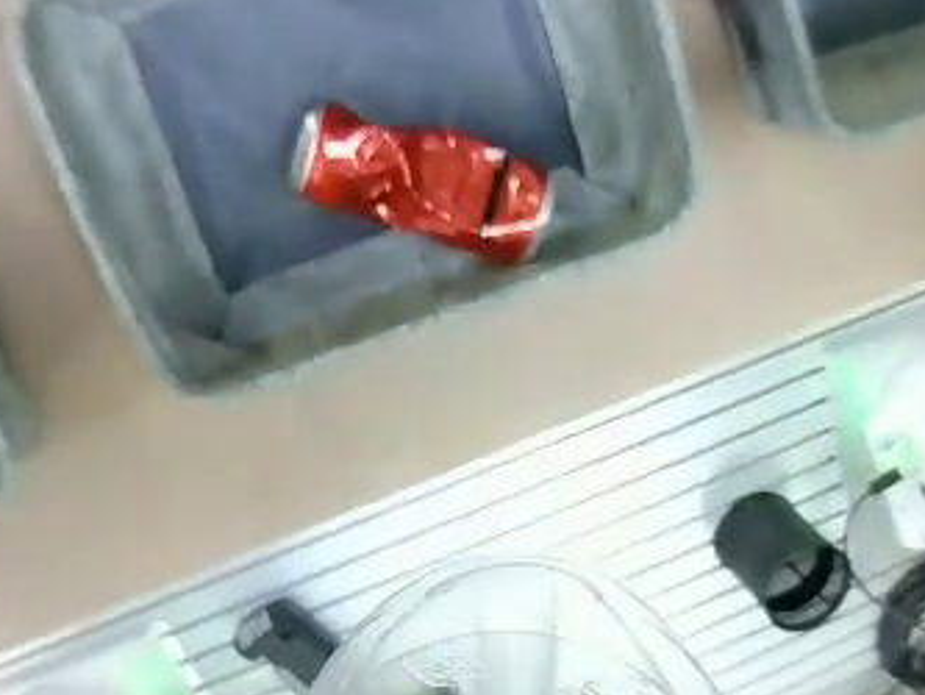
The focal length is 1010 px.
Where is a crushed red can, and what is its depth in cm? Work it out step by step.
Location: (451, 187)
Endpoints: (301, 138), (546, 220)
Size in the image = sqrt((546 - 301)^2 + (220 - 138)^2) = 258 px
Actual size: about 12.9 cm
Depth = focal length * actual size / size in the image = 1010 * 12.9 / 258 = 50.5 cm
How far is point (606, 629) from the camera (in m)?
0.13
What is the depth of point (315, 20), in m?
0.50
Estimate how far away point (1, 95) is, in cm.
46.0
